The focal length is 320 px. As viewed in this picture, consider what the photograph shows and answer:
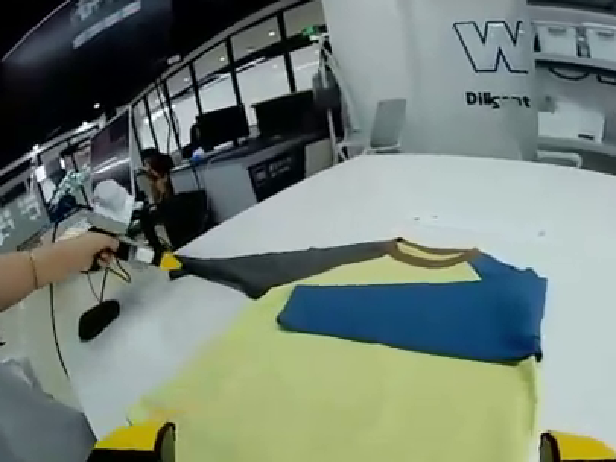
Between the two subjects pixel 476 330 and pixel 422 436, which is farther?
pixel 476 330

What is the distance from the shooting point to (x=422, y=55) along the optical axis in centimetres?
229.1

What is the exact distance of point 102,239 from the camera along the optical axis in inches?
16.54

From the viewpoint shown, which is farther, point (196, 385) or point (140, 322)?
point (140, 322)

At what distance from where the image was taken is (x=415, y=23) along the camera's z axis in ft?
7.17

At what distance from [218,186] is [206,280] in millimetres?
2065

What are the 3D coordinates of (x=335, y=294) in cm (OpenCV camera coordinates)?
(3.4, 7.8, 39.0)

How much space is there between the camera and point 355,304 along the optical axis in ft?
1.18

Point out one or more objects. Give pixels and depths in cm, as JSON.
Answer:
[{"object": "garment", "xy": [362, 436], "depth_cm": 20.6}, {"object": "dark grey sleeve", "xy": [263, 269], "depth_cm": 49.9}]

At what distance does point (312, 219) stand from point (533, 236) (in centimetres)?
42.6

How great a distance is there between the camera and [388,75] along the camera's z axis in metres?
2.31

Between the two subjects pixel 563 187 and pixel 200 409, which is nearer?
pixel 200 409

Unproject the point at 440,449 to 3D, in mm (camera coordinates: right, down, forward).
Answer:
(93, 156, 177)

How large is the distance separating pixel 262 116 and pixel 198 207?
1.72 metres

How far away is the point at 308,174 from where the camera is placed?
265.0 centimetres

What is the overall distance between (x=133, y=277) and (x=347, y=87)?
2.38 metres

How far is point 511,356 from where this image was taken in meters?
0.23

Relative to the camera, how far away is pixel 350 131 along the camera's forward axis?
2.64m
